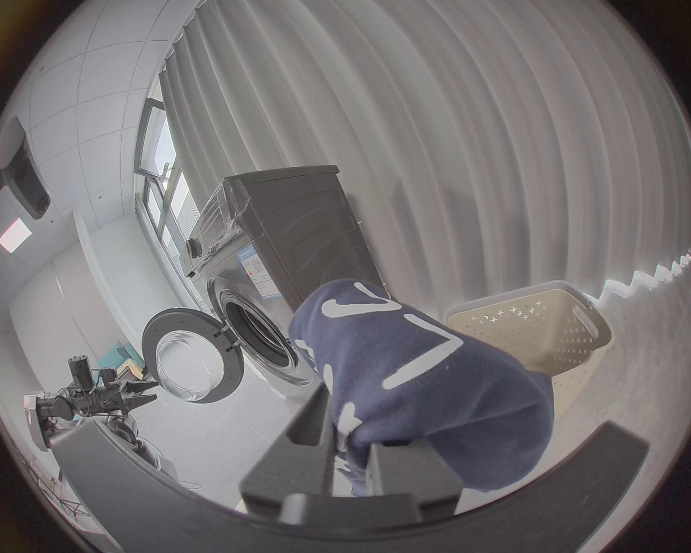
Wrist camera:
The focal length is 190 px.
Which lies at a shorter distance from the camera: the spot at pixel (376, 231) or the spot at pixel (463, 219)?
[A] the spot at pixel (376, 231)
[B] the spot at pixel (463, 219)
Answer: [B]
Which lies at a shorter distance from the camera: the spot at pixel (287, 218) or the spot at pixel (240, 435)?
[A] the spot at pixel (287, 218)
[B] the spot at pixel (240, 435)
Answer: [A]
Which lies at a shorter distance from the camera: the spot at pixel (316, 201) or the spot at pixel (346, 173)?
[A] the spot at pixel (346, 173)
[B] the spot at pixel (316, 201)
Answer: [B]
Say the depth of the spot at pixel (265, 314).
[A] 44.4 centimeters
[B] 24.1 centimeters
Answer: [A]
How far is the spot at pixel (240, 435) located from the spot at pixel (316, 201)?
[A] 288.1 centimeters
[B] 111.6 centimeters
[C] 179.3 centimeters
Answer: [B]
